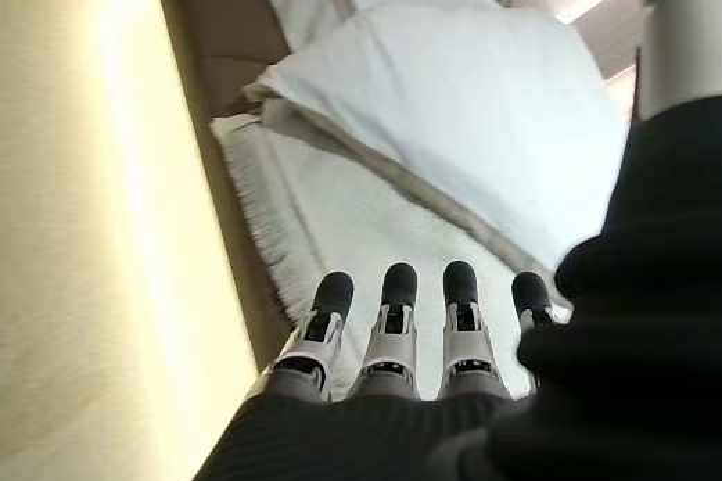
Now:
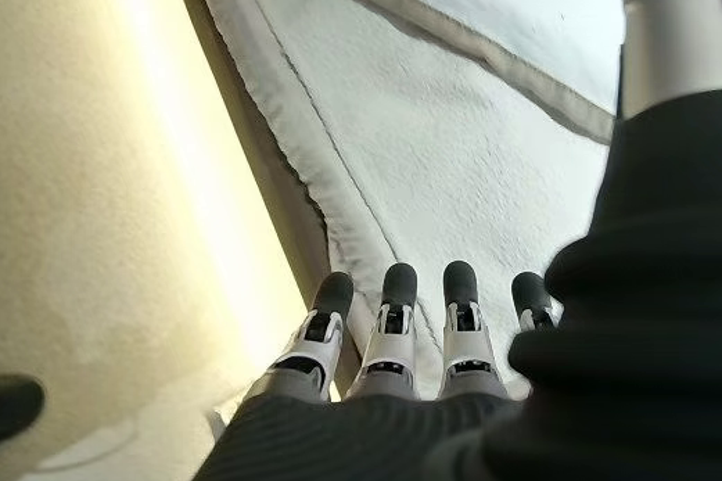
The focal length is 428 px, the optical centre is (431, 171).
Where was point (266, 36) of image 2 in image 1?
[278, 188]
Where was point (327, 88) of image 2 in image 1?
[330, 241]
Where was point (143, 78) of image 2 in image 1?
[130, 199]
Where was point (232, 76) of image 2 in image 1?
[234, 217]
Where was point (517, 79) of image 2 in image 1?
[495, 247]
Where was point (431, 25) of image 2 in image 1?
[428, 197]
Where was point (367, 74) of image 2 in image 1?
[367, 231]
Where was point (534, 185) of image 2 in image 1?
[507, 347]
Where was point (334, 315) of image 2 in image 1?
on the gripper
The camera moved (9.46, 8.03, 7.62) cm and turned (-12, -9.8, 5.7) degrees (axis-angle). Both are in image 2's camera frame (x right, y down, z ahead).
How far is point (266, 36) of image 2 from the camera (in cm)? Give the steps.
Same point in image 1: (278, 188)
Lens distortion: small
With the camera's turn undone = (278, 188) rotated by (12, 9.8, -5.7) degrees = (353, 110)
Parallax in x = 353 − 266 = 87 px
Pixels from centre = 353 − 431 = -78 px
Depth = (focal length × move right − pixels from centre × move ahead) ÷ parallax = (428 × 9.46 − (-78) × 7.62) ÷ 87 = (4048.88 − (-594.36)) ÷ 87 = 4643.24 ÷ 87 = 53.4 cm
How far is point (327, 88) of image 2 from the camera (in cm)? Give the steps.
Same point in image 1: (330, 241)
Lens distortion: small
With the camera's turn undone = (330, 241) rotated by (12, 9.8, -5.7) degrees = (409, 156)
Parallax in x = 409 − 327 = 82 px
Pixels from centre = 409 − 431 = -22 px
Depth = (focal length × move right − pixels from centre × move ahead) ÷ parallax = (428 × 9.46 − (-22) × 7.62) ÷ 82 = (4048.88 − (-167.64)) ÷ 82 = 4216.52 ÷ 82 = 51.4 cm
